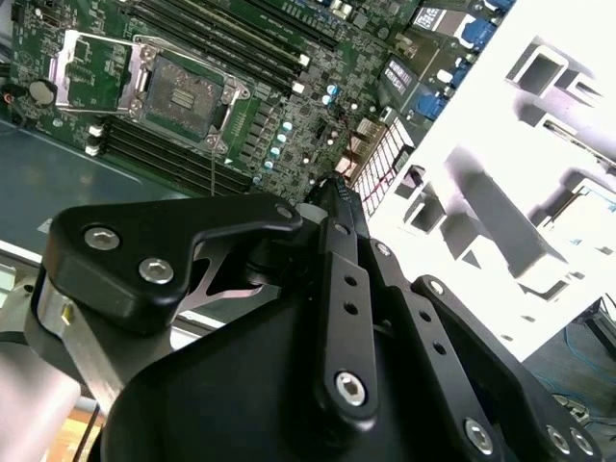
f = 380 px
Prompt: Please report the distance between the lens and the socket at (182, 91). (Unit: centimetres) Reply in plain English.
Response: The socket at (182, 91) sits about 32.8 centimetres away.

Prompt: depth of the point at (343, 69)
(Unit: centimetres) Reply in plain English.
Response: Around 31.6 centimetres.

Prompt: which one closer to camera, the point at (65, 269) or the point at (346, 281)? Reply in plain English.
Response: The point at (65, 269) is nearer the lens.

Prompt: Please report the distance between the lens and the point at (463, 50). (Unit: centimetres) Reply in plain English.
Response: 20.3 centimetres from the camera.

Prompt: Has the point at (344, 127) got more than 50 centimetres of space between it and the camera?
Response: No

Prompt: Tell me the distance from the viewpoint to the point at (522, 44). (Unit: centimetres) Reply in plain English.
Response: 16.8 centimetres from the camera.

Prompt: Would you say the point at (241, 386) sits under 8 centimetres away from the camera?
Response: Yes

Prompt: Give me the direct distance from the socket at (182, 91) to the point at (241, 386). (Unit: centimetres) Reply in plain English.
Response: About 31.5 centimetres, straight-line.

